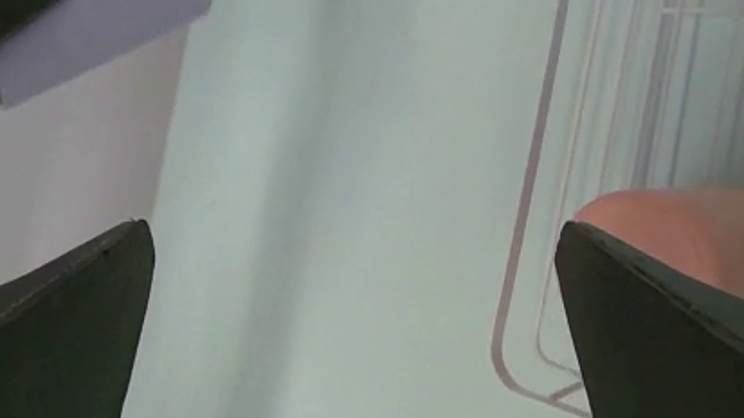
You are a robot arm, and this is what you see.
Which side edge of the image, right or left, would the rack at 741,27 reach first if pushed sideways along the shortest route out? right
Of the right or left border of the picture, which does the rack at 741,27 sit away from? left
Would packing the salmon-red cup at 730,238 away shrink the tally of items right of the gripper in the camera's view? yes
